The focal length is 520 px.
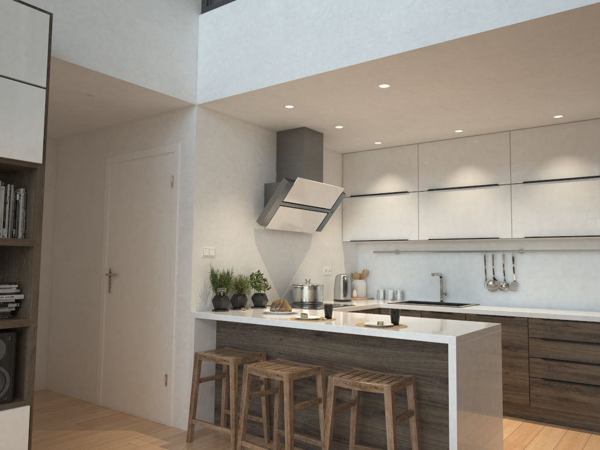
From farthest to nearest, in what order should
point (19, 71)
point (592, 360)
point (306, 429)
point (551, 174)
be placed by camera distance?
point (551, 174), point (592, 360), point (306, 429), point (19, 71)

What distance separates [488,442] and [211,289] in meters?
2.16

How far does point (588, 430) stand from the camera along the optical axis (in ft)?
12.7

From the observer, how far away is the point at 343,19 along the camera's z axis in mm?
3175

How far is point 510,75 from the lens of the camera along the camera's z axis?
326cm

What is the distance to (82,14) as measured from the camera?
10.5 ft

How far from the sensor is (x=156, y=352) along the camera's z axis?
13.1ft

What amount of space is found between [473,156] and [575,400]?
7.11 feet

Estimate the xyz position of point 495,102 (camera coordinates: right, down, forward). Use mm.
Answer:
(1427, -894, 3783)

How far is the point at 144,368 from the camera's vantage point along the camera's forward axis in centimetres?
408

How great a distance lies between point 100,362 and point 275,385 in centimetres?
189

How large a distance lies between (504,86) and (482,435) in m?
2.19

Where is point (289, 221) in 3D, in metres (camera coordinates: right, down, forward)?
(-0.10, -0.03, 4.57)

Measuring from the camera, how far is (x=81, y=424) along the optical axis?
3.86 meters

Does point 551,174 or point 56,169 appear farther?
point 56,169

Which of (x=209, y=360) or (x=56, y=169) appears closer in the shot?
(x=209, y=360)

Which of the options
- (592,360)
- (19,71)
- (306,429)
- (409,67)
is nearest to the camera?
(19,71)

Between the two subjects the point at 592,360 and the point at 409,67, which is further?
the point at 592,360

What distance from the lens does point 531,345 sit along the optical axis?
4.09 meters

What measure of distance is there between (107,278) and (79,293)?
1.50ft

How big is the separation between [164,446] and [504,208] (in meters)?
3.32

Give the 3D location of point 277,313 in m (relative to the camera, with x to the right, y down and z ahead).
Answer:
(-0.16, 0.63, 3.69)

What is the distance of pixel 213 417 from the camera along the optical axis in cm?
389
